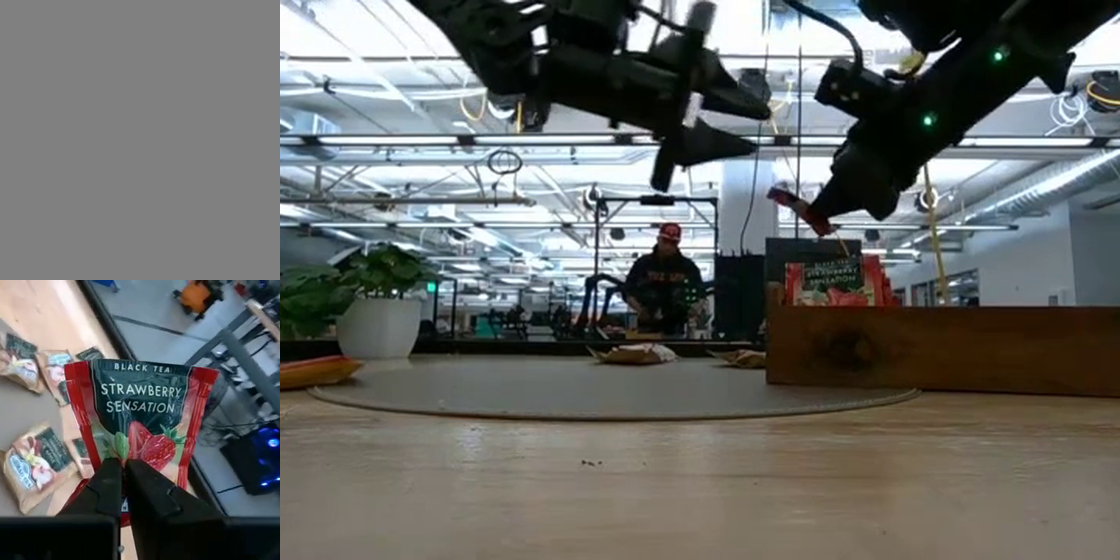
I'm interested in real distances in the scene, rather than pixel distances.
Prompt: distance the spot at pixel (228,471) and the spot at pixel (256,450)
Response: about 0.27 m

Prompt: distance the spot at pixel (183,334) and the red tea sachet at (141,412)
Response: about 3.30 m

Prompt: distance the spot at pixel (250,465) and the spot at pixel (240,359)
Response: about 0.93 m

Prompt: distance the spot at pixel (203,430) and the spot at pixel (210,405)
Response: about 0.53 m

